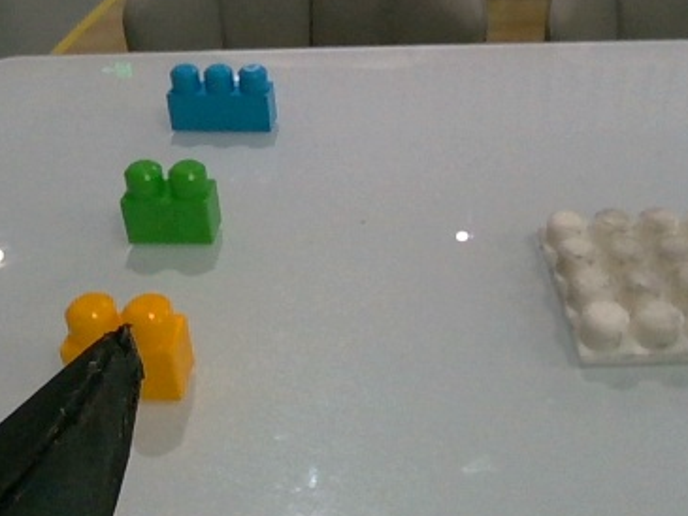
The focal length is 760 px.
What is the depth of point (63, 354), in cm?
42.3
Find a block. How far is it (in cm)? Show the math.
Pixel: (217, 102)
Opposite edges: (168, 97), (274, 97)
Size in the image = 274 - 168 = 106 px
Physical size ~ 10.1 cm
Depth = focal length * physical size / size in the image = 760 * 10.1 / 106 = 72.4 cm
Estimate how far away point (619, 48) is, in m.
0.89
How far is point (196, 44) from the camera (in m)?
1.04
